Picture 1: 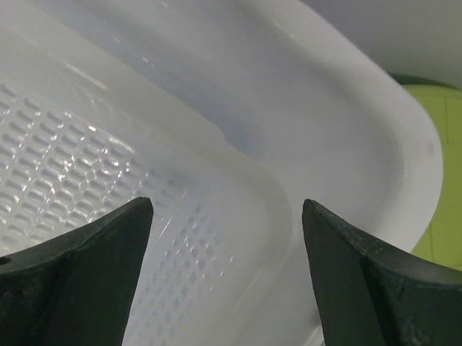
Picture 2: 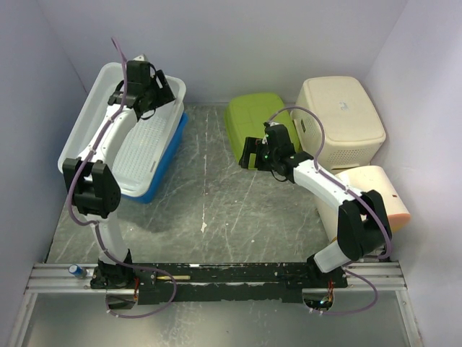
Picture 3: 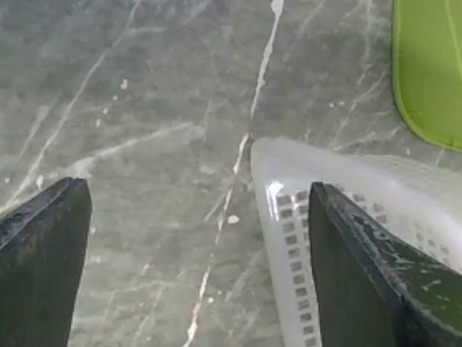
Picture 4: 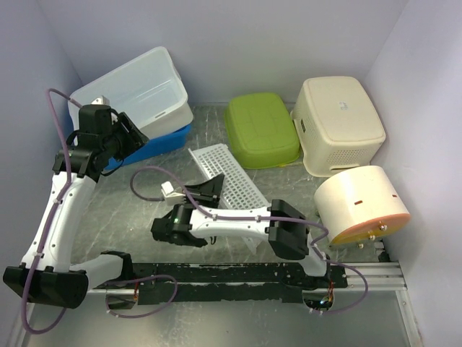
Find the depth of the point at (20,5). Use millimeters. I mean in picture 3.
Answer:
Along the camera's viewing axis, the point at (20,5) is 387 millimeters out.
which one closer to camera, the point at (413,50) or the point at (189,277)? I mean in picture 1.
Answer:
Comparing the point at (413,50) with the point at (189,277), the nearer to the camera is the point at (189,277).
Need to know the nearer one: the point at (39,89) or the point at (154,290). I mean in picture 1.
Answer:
Of the two, the point at (39,89) and the point at (154,290), the one nearest the camera is the point at (39,89).
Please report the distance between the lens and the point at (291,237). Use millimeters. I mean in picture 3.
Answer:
Seen from the camera, the point at (291,237) lies at a depth of 495 millimeters.
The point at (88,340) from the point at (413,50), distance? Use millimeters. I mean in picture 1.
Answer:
distance from the point at (88,340) to the point at (413,50) is roughly 463 millimeters
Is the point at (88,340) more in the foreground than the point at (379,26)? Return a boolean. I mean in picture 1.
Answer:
True
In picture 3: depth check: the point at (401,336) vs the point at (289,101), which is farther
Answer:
Of the point at (401,336) and the point at (289,101), the one sitting further away is the point at (289,101).
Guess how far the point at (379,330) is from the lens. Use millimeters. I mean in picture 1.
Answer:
The image puts the point at (379,330) at a depth of 67 millimeters.
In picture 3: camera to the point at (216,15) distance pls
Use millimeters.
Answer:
Looking through the camera, the point at (216,15) is about 454 millimeters away.
